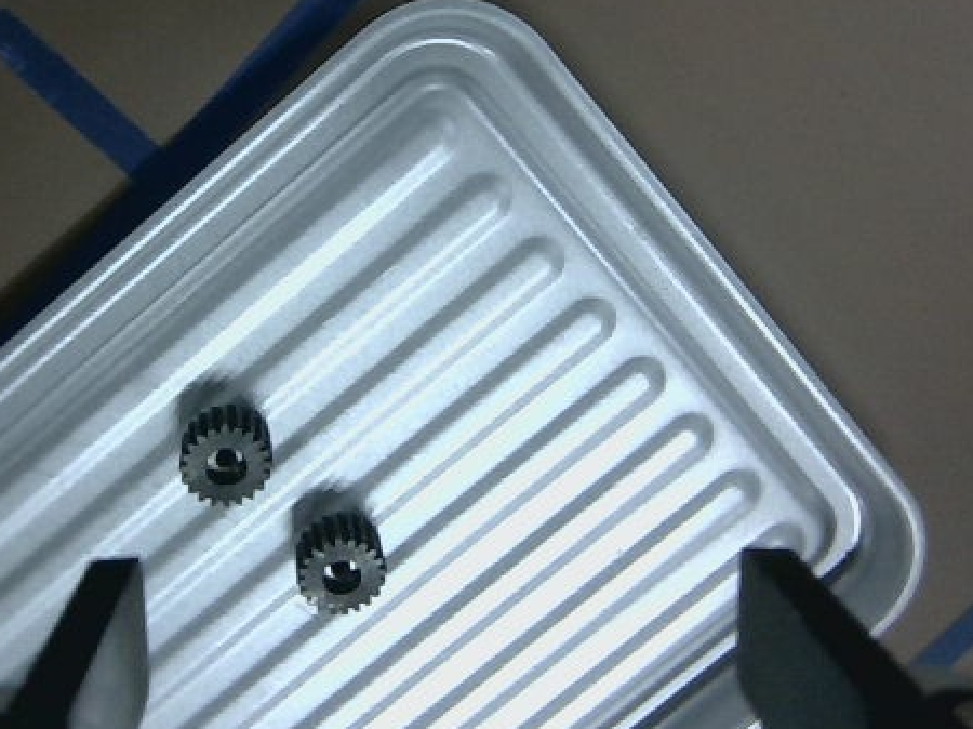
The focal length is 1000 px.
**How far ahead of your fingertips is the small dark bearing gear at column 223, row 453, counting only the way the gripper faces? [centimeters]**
7.6

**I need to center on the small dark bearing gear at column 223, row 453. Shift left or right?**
left

